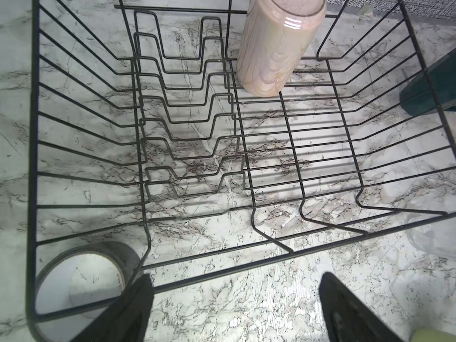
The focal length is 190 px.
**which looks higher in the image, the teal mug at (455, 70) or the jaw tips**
The teal mug at (455, 70).

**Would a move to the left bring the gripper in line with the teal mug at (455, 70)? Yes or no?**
No.

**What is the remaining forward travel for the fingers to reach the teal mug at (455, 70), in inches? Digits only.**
10.6

